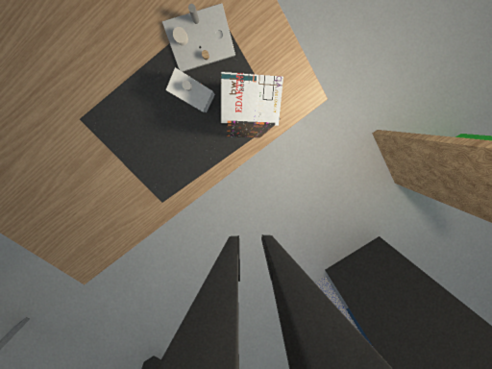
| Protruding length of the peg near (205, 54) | 2 cm |
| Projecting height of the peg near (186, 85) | 2 cm |
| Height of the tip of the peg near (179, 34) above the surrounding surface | 2 cm |
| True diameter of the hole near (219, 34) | 2 cm |
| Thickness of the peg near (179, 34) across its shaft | 3 cm |
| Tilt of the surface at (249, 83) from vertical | 90° |
